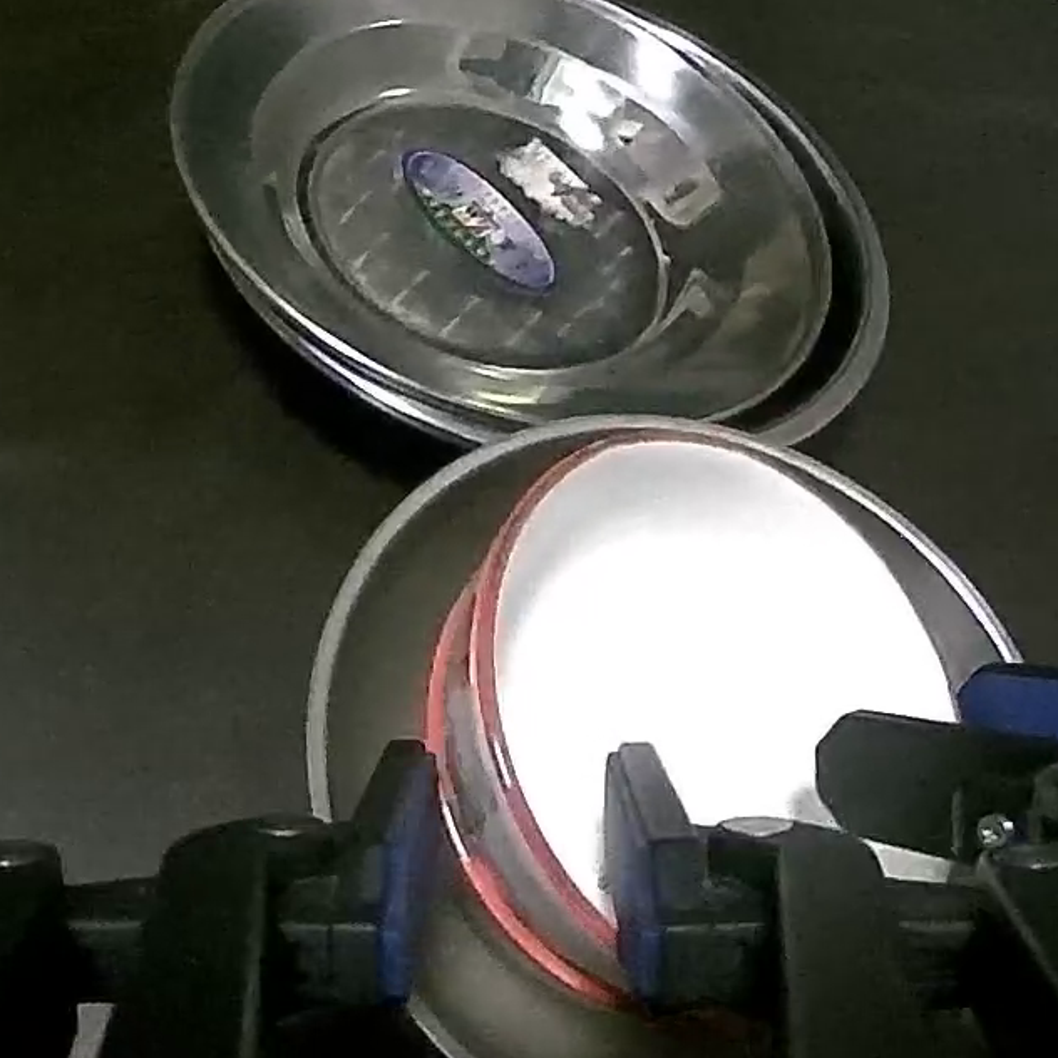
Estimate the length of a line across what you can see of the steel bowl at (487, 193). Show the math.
Actual size ~ 15.6 cm
Edges: (175, 88), (828, 326)
Apparent size = sqrt((828 - 175)**2 + (326 - 88)**2) = 695 px
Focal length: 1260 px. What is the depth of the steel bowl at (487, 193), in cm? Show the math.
Distance from the camera = focal length * actual size / apparent size = 1260 * 15.6 / 695 = 28.3 cm
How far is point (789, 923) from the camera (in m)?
0.088
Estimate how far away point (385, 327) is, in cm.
26.3
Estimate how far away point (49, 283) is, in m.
0.263
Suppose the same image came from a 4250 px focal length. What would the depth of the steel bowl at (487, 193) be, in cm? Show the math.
Distance from the camera = focal length * actual size / apparent size = 4250 * 15.6 / 695 = 95.4 cm
